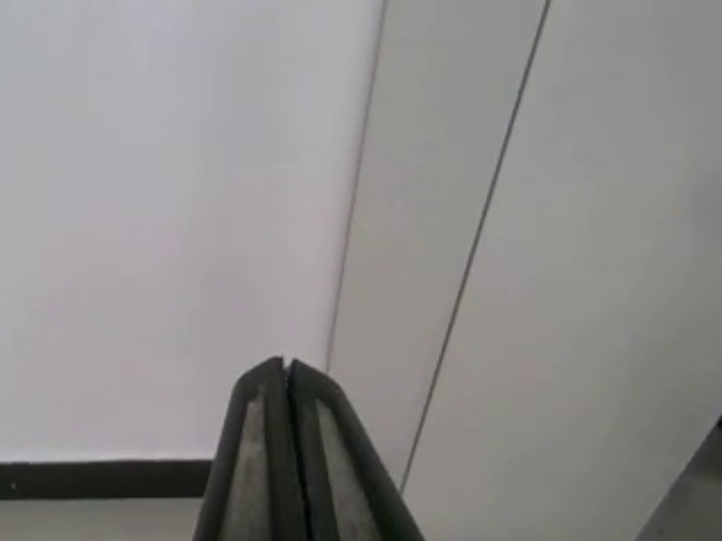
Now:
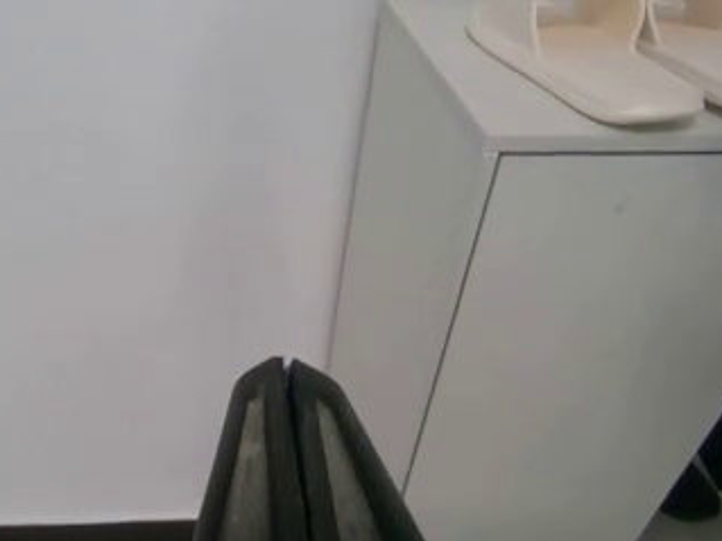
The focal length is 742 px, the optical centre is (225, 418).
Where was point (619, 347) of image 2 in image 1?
[697, 184]
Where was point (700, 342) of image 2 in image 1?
out of view
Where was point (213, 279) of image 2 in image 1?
[216, 167]
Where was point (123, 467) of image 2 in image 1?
[114, 396]
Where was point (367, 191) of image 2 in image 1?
[392, 46]
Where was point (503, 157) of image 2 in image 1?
out of view
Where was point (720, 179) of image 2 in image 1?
out of view
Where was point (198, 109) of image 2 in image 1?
out of view
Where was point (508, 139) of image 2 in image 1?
out of view
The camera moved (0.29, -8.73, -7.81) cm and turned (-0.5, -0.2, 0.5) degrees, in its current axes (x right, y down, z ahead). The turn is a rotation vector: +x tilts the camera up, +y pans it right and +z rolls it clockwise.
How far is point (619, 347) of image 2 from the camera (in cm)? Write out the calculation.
Same point in image 1: (697, 184)
Lens distortion: too large to triangulate
Depth ≈ 47.2 cm
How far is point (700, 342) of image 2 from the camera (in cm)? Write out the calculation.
Same point in image 1: out of view, so can't triangulate
Depth ≈ 47.7 cm
